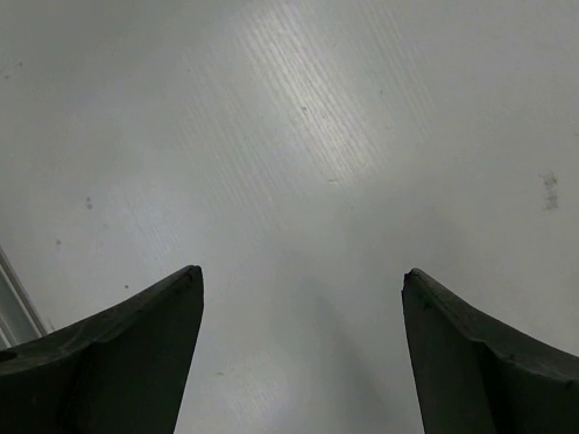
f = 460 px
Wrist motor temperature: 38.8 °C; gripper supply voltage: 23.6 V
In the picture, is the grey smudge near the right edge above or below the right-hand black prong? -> The smudge is above the right-hand black prong.
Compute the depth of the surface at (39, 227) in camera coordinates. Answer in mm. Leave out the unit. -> 366
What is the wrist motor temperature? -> 38.8 °C
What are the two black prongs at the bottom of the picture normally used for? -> gripping and picking things up
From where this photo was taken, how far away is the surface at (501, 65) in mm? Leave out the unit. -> 304
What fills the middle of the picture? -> a plain, pale grey surface with faint marks
